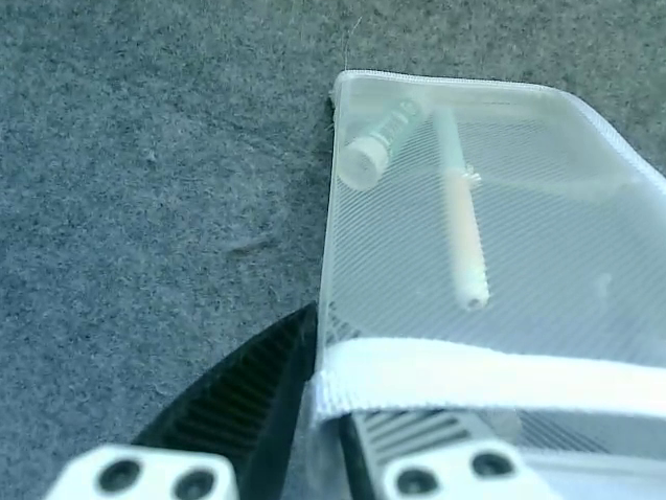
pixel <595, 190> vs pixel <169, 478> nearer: pixel <169, 478>
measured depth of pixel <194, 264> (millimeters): 267
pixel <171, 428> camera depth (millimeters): 87
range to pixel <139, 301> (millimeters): 268
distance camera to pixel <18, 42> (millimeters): 271
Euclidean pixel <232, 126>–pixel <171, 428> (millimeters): 209
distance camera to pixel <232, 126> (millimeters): 267
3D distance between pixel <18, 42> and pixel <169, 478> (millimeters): 296
